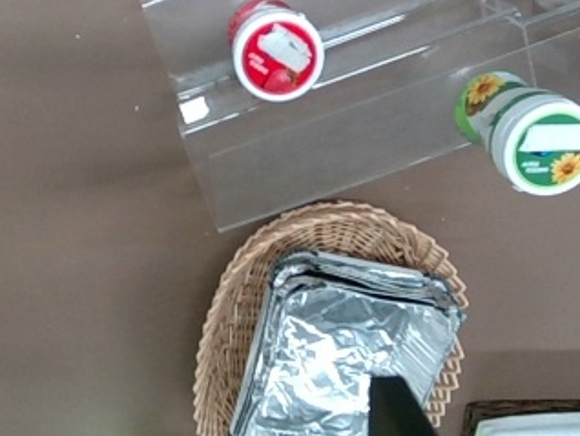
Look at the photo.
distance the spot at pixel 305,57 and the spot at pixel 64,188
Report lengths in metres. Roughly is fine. ~0.28 metres
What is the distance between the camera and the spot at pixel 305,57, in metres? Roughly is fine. ~0.41 metres
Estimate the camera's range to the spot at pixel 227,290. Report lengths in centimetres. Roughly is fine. ~62 centimetres
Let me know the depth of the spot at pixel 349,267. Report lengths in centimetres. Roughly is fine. ~60 centimetres
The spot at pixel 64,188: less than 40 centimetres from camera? no
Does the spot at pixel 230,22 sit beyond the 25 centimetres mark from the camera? yes
